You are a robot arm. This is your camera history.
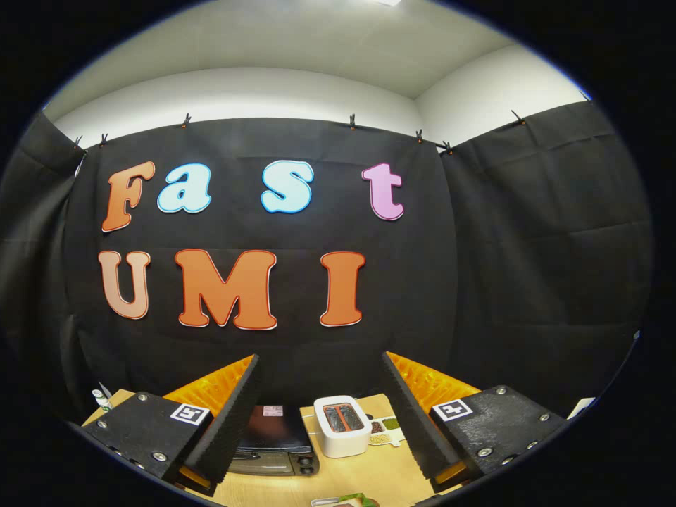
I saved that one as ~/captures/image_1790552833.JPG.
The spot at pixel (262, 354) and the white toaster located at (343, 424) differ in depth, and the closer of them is the white toaster located at (343, 424).
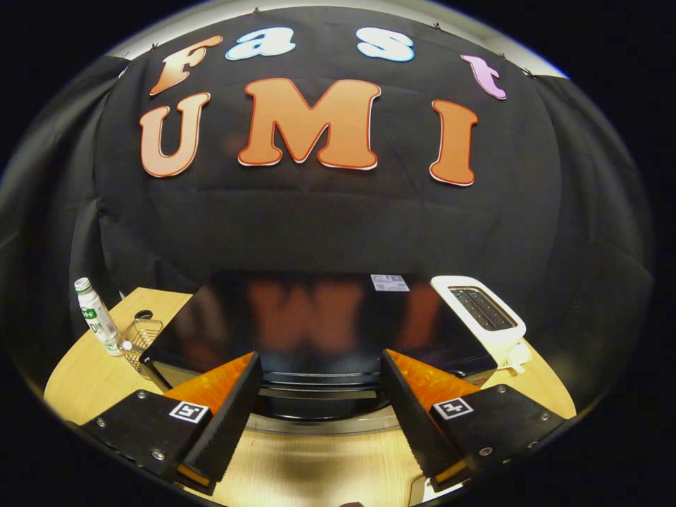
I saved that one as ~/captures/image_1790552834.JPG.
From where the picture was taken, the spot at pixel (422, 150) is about twenty inches away.
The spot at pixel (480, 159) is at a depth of twenty-one inches.
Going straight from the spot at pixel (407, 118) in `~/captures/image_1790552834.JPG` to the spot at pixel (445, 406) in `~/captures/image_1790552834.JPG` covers twenty-five inches.
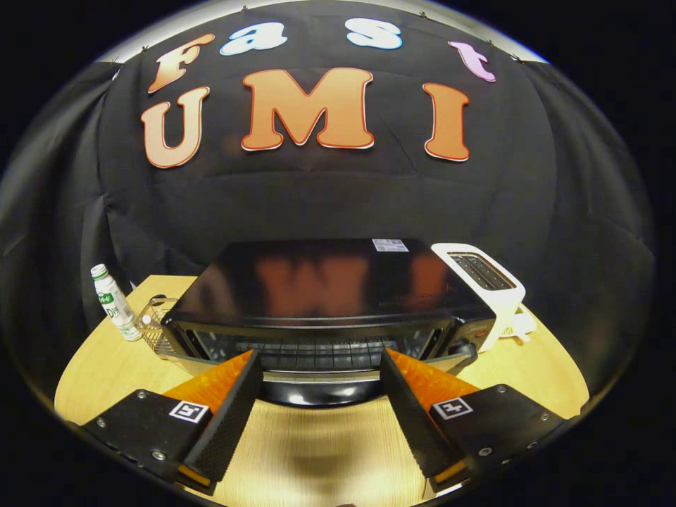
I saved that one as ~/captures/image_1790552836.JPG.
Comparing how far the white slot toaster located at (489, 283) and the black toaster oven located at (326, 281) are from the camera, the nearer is the black toaster oven.
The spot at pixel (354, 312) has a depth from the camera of seven inches.
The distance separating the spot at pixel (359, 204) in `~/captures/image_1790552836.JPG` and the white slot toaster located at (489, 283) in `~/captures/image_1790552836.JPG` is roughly sixteen inches.
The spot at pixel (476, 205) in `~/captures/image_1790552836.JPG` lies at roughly twenty-four inches from the camera.
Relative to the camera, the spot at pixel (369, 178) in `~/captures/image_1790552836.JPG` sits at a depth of twenty-three inches.
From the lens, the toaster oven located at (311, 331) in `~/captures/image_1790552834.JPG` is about seven inches away.
